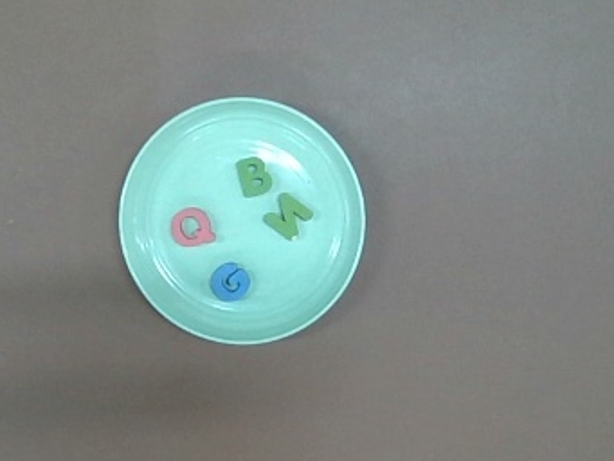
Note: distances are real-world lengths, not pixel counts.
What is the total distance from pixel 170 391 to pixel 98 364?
6.8 centimetres

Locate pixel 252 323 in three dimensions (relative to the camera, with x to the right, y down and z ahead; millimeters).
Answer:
(-46, 78, 578)

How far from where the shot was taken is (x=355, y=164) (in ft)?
1.917

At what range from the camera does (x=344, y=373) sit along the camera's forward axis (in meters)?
0.599

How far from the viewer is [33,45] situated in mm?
570

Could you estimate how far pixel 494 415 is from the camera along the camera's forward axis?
0.605 m

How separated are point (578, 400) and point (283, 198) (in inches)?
12.18

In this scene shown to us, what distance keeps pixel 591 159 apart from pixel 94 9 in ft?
1.375

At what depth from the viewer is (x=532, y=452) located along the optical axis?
23.98 inches

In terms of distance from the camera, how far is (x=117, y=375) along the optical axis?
595 millimetres

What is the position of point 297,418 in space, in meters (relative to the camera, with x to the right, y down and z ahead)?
(-0.008, 0.166, 0.602)

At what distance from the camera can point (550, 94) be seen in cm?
58.3

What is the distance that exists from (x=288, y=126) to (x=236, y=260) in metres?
0.117

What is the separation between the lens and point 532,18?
577 millimetres

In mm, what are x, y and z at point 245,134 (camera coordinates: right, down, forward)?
(-51, -77, 576)

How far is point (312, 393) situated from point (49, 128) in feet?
1.036

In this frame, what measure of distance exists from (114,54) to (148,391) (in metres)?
0.285

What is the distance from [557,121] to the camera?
585 millimetres
